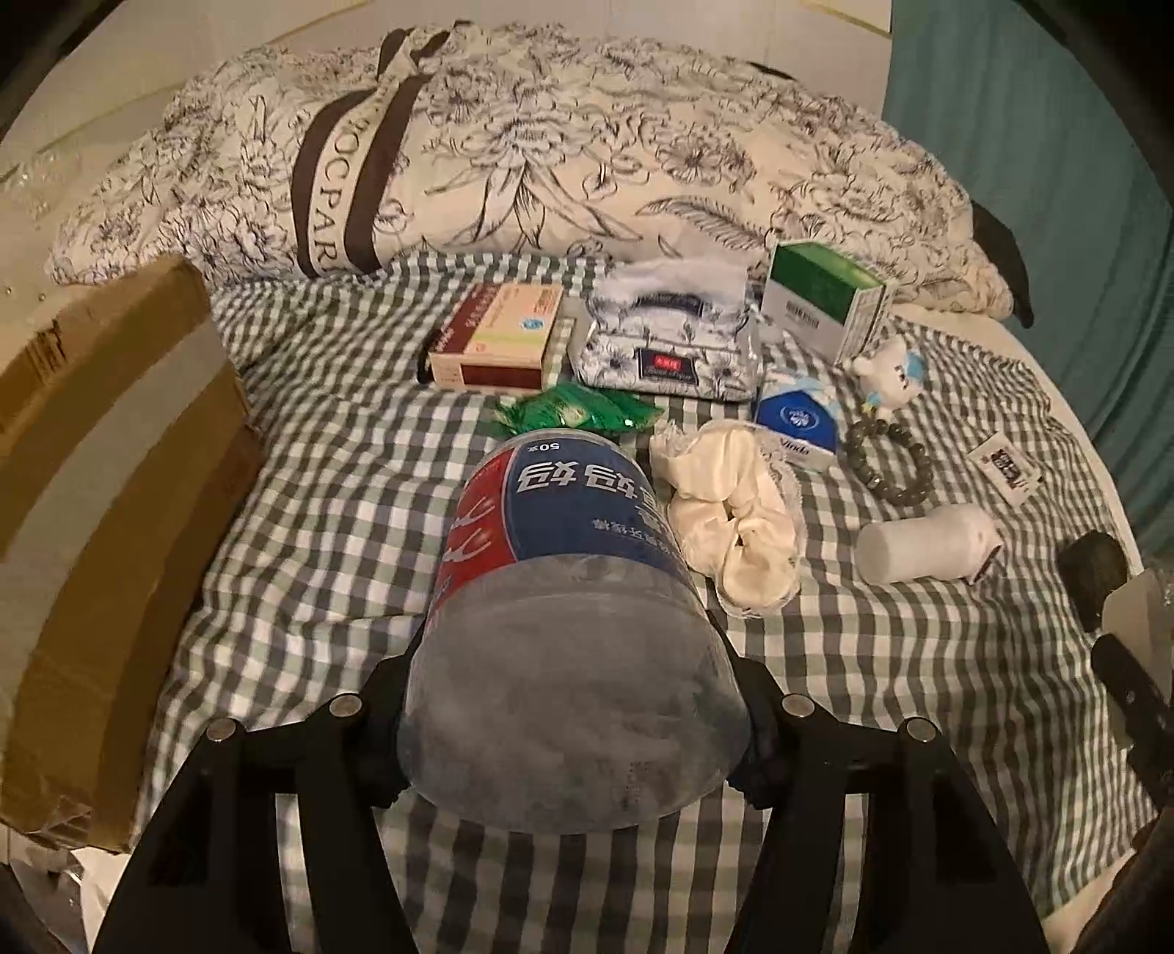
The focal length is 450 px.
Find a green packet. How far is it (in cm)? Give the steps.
Pixel: (564, 405)
Opposite edges: (497, 407), (656, 406)
Span in pixels = sqrt((656 - 497)^2 + (407 - 406)^2) = 159 px
True span: about 8.7 cm
Distance from the camera = focal length * true span / span in pixels = 450 * 8.7 / 159 = 24.6 cm
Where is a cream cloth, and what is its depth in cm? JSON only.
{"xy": [731, 521], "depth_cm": 18.8}
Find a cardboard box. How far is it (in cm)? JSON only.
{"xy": [821, 296], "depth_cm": 28.6}
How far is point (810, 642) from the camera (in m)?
0.173
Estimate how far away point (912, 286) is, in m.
0.384
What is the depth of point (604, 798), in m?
0.072
